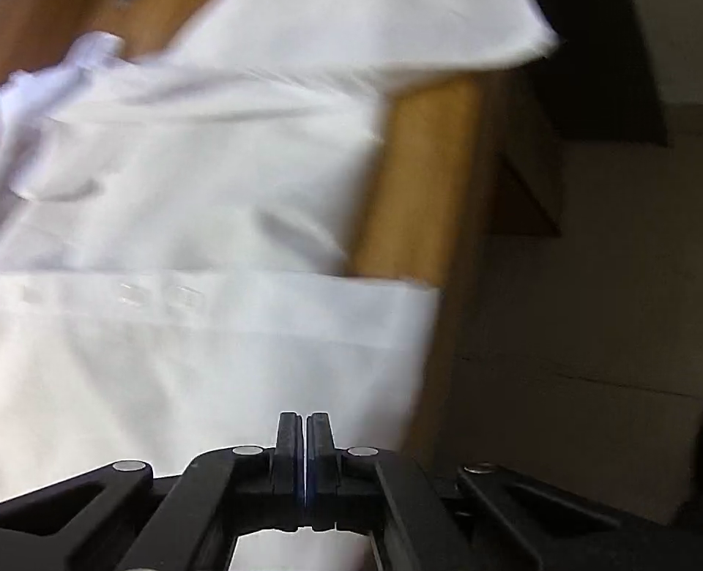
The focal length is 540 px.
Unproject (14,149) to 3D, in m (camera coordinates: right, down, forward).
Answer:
(-0.287, -0.122, 0.402)

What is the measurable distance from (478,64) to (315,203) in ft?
0.263

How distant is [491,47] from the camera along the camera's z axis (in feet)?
0.609

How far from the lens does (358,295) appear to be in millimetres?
178

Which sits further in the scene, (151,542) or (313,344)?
(313,344)

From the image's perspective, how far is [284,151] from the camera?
0.227 meters

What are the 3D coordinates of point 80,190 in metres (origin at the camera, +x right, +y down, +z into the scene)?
(-0.185, -0.068, 0.344)

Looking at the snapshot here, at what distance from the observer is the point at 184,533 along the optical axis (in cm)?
6.4

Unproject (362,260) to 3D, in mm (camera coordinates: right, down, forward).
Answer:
(4, -9, 197)

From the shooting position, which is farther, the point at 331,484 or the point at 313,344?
the point at 313,344

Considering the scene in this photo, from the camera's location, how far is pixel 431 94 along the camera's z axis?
0.650ft

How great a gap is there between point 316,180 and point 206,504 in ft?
0.497

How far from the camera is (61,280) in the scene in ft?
0.832

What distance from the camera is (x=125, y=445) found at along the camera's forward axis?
22.3 cm

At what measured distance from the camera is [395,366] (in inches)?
6.70

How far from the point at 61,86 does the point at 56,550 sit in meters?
0.455

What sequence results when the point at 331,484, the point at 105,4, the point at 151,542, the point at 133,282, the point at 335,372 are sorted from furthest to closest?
the point at 105,4 → the point at 133,282 → the point at 335,372 → the point at 331,484 → the point at 151,542

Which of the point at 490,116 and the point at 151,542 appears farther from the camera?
the point at 490,116

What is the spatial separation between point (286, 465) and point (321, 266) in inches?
4.19

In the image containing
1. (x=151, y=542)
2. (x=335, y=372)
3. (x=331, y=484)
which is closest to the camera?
(x=151, y=542)

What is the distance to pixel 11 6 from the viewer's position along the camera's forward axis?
520 mm

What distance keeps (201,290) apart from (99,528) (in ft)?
0.495

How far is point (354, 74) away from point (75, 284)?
0.538 feet
